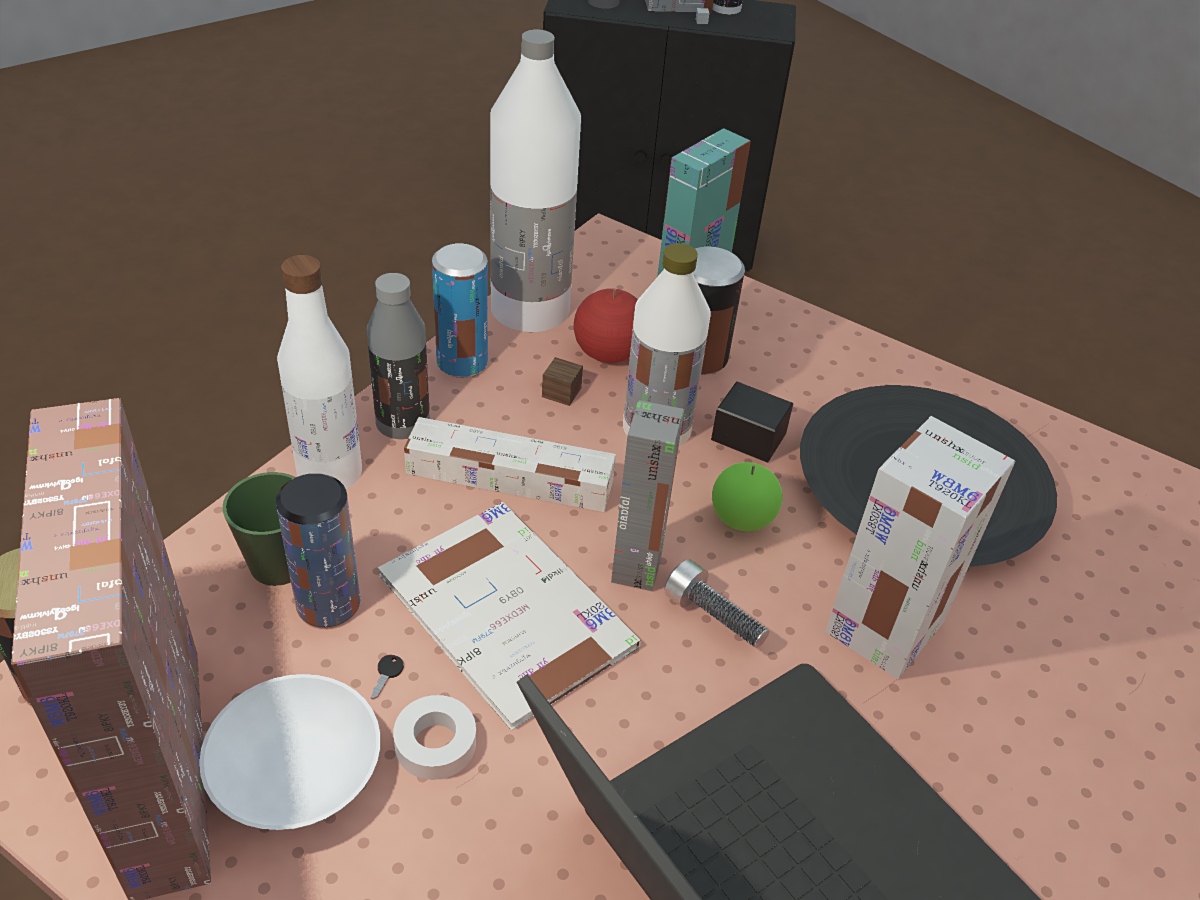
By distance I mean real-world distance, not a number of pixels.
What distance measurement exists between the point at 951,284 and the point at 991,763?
6.973 feet

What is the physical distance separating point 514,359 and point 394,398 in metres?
0.176

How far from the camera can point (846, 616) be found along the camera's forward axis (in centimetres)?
94.4

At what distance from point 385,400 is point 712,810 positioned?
1.591 feet

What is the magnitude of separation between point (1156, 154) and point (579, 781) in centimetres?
319.8

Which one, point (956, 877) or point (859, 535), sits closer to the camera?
point (956, 877)

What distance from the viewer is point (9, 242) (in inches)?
106.50

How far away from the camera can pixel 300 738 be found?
0.863 metres

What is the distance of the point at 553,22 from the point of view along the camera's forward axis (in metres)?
2.446

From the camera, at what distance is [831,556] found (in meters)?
1.036

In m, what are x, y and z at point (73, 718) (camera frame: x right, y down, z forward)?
(-0.287, 0.146, 0.623)

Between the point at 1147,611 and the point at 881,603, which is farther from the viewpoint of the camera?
the point at 1147,611

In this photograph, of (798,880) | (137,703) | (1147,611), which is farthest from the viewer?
(1147,611)

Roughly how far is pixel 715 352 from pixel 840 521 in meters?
0.241

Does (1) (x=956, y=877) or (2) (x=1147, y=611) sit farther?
(2) (x=1147, y=611)

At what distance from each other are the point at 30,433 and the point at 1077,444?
95.7 centimetres

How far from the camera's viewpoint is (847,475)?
1.105m

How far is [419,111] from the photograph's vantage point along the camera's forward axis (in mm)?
3286

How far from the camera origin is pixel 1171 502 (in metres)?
1.115

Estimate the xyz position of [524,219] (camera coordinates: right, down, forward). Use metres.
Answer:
(-0.075, -0.230, 1.143)

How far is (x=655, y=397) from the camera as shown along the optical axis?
1.075m

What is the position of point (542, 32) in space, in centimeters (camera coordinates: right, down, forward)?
(-5.3, -38.8, 106.4)

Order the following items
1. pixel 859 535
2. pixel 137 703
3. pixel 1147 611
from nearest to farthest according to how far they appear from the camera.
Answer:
pixel 137 703, pixel 859 535, pixel 1147 611
